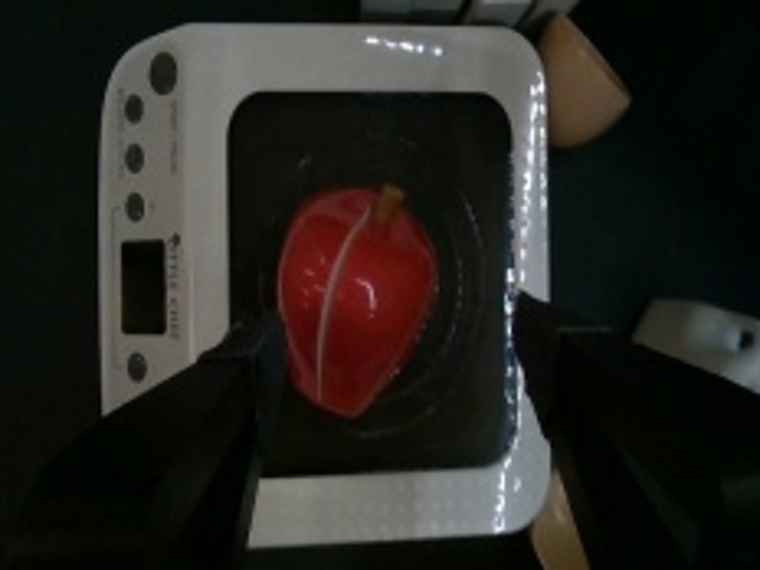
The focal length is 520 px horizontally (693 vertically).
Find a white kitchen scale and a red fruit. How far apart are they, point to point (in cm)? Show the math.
White kitchen scale: at (185, 244), depth ≈ 19.2 cm
Red fruit: at (355, 293), depth ≈ 16.7 cm
Offset in the image plane ≈ 6.6 cm
Depth offset = 19.2 - 16.7 = 2.5 cm
Total distance = √(offset in the image plane² + depth offset²) = √(6.6² + 2.5²) = 7.1 cm
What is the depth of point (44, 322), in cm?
21.9
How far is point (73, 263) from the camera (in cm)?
22.1
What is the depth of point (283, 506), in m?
0.194
